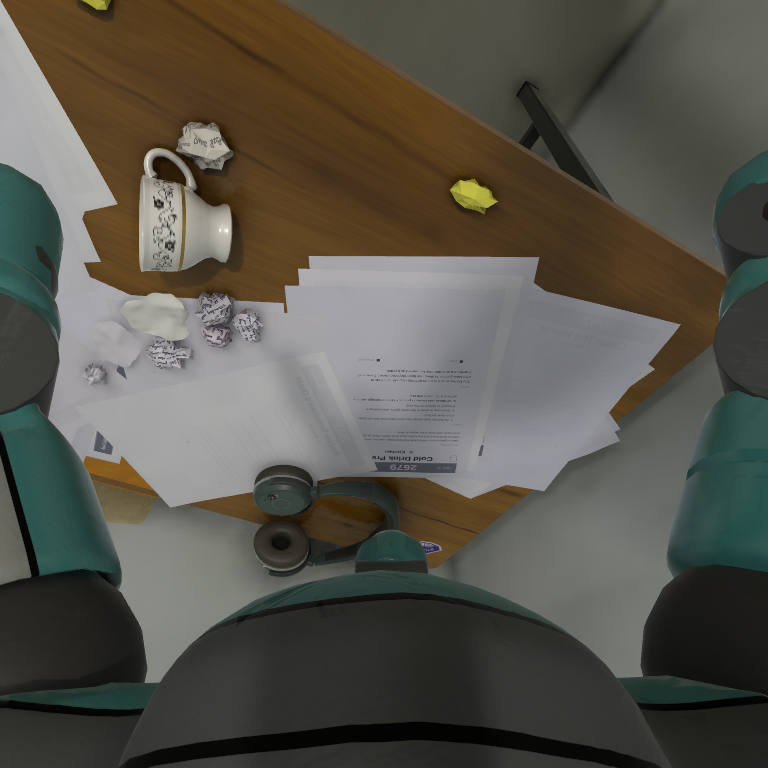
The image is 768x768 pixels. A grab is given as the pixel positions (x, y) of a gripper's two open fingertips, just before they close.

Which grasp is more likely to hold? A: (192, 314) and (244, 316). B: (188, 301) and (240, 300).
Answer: B

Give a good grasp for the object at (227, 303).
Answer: [[211, 277], [217, 329]]

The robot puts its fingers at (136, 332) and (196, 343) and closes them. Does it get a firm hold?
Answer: No

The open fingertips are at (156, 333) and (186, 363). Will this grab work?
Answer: Yes

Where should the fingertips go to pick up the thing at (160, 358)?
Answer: [[137, 335], [200, 358]]

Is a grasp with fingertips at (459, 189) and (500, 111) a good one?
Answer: No

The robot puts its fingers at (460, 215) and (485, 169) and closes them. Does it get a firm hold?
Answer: Yes

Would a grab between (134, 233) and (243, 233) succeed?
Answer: Yes

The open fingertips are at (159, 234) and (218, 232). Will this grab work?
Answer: No

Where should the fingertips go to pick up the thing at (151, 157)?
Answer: [[168, 178], [183, 273]]

